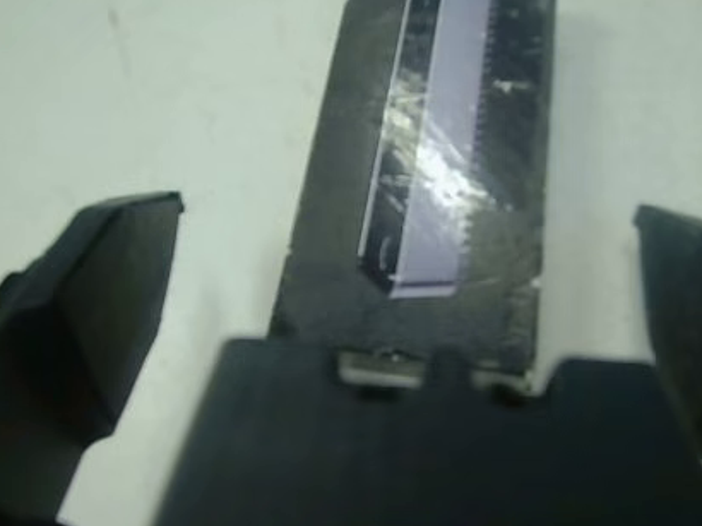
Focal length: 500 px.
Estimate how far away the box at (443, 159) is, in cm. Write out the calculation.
Real size ≈ 5.1 cm
Edge pixels: (310, 153), (544, 165)
Size in the image = √((544 - 310)² + (165 - 153)²) = 234 px
Depth = focal length × real size / size in the image = 500 × 5.1 / 234 = 10.9 cm
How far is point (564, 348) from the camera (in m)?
0.12
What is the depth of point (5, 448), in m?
0.06
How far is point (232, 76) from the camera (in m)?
0.16
